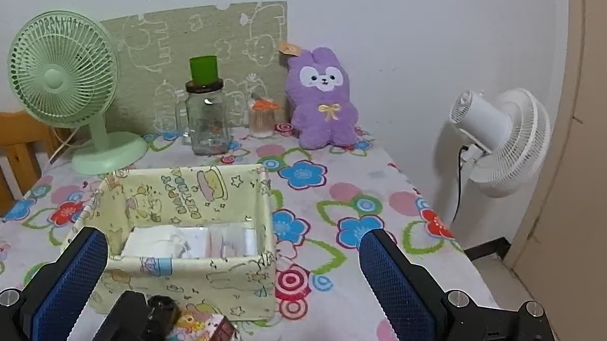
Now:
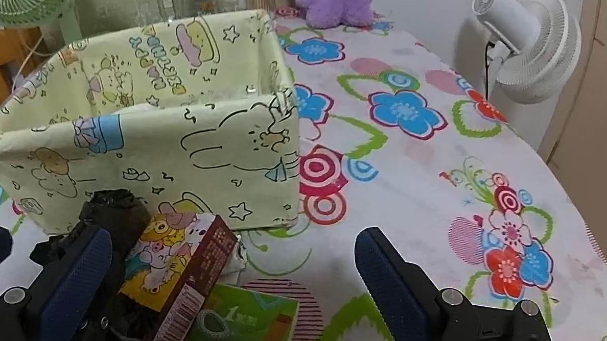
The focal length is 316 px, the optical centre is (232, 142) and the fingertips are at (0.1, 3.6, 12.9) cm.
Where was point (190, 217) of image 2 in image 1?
[208, 315]
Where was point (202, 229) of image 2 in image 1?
[215, 323]
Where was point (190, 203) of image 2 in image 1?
[207, 306]
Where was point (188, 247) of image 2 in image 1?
[207, 333]
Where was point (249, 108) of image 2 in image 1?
[246, 262]
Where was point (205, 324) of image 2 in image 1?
out of view
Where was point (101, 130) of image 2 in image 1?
[159, 266]
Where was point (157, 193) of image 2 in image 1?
[186, 299]
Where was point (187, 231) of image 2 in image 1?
[206, 323]
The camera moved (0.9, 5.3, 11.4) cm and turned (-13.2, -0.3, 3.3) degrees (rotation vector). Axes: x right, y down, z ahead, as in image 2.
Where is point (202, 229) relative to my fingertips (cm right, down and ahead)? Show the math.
Match in image 1: (215, 323)
Lens distortion: significant, but it mostly cancels in the depth
Corrected for the turn = (215, 323) rotated by (13.2, 0.3, -3.3) degrees = (226, 237)
Shift in x = 226 - 202 = 24 px
Pixels from centre = 226 - 232 = -6 px
Depth = (focal length · move right - pixels from centre · move ahead) / shift = (316 · 0.9 - (-6) · 11.4) / 24 = (284.4 - (-68.4)) / 24 = 352.8 / 24 = 14.7 cm
Right of the camera ≈ -1.4 cm
Down from the camera ≈ 4.2 cm
Offset = (right, down, depth) - fingertips = (-1.4, 4.2, 14.7) - (0.1, 3.6, 12.9) = (-1.5, 0.6, 1.8) cm
Would closing now pinch that exact spot? no
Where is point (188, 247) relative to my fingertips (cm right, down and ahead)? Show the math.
Match in image 1: (207, 333)
Lens distortion: significant, but it mostly cancels in the depth
Corrected for the turn = (207, 333) rotated by (13.2, 0.3, -3.3) degrees = (219, 245)
Shift in x = 219 - 188 = 31 px
Pixels from centre = 219 - 232 = -13 px
Depth = (focal length · move right - pixels from centre · move ahead) / shift = (316 · 0.9 - (-13) · 11.4) / 31 = (284.4 - (-148.2)) / 31 = 432.6 / 31 = 14.0 cm
Right of the camera ≈ -2.1 cm
Down from the camera ≈ 4.9 cm
Offset = (right, down, depth) - fingertips = (-2.1, 4.9, 14.0) - (0.1, 3.6, 12.9) = (-2.2, 1.3, 1.1) cm
Would closing now pinch that exact spot? maybe
